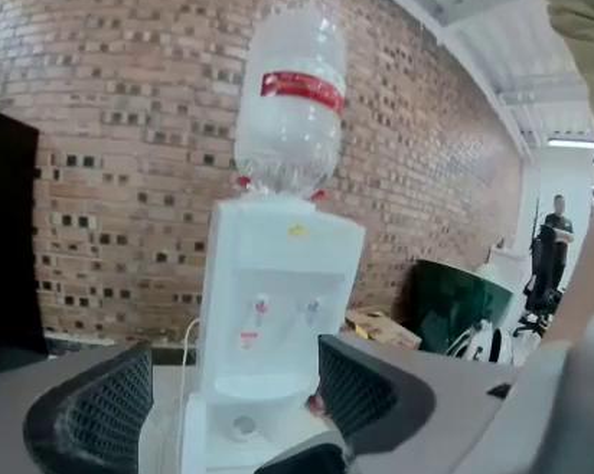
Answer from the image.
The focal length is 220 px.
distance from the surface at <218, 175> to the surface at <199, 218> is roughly 19.5 cm
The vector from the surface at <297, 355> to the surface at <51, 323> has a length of 109.0 cm.
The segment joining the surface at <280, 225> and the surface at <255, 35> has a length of 46.2 cm.
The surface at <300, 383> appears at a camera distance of 49.0 cm.
